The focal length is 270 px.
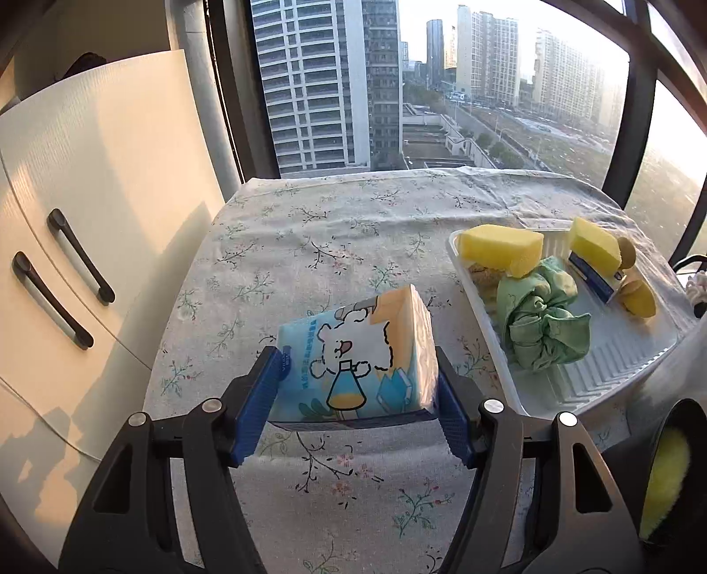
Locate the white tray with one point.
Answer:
(619, 367)

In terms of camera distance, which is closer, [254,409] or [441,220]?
[254,409]

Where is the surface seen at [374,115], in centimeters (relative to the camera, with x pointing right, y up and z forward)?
(5.9, 41.8, 58.9)

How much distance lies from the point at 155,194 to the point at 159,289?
14.2cm

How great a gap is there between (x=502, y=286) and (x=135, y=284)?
0.41 metres

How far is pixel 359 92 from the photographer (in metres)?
0.54

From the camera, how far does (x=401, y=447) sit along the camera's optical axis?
152mm

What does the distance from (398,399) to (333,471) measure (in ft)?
0.35

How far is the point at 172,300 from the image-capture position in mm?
357

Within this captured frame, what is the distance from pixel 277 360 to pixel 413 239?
0.737ft

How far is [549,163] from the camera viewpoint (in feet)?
2.11

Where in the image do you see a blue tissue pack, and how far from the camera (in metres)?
[356, 360], 0.098 metres

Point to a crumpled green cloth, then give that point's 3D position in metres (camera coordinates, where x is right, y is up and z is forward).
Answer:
[541,327], at (0.133, -0.032, 0.155)

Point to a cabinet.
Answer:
[89, 212]

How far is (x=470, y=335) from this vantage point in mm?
206

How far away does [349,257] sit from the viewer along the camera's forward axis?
27.9cm

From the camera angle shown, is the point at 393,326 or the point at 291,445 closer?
the point at 393,326

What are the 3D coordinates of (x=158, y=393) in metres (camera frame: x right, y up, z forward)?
(-0.165, -0.095, 0.177)

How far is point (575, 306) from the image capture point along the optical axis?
211mm

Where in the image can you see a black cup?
(672,477)

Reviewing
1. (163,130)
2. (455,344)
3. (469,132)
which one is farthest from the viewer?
(469,132)

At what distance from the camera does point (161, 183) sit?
1.054 feet
